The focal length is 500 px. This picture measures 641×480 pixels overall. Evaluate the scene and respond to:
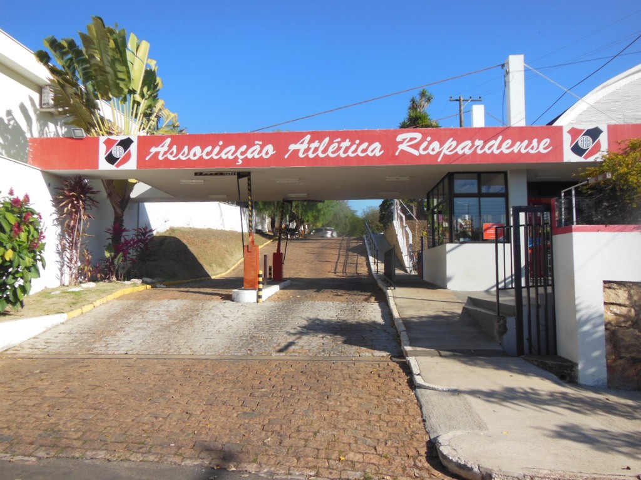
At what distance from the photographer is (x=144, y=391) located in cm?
649

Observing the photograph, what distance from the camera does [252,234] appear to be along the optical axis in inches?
521

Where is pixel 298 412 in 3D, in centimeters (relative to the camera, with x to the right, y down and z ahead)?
(-25, 198, 566)

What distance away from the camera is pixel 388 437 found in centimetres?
502

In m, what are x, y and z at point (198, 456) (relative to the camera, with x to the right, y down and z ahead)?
(-1.14, 2.02, 4.62)

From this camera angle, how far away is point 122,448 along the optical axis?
4.81 m

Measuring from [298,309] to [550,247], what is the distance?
6.05 m

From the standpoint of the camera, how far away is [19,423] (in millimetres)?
5457

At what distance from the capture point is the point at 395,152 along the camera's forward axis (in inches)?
516

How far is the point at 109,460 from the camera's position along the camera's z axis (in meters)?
4.58

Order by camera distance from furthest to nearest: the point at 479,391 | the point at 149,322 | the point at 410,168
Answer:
the point at 410,168
the point at 149,322
the point at 479,391

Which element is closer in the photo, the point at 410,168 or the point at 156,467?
the point at 156,467

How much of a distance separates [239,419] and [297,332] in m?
4.18

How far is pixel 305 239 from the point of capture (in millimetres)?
40281

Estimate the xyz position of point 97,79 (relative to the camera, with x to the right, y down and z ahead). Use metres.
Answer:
(-6.58, -4.75, 14.66)

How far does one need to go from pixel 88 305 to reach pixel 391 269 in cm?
791

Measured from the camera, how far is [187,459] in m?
4.56

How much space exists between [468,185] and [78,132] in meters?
11.1

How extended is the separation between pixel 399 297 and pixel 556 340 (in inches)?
207

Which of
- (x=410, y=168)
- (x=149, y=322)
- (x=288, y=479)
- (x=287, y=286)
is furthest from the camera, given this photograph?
(x=287, y=286)

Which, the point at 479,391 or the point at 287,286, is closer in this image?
the point at 479,391

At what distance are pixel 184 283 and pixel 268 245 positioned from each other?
49.7 ft

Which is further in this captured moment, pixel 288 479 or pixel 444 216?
pixel 444 216
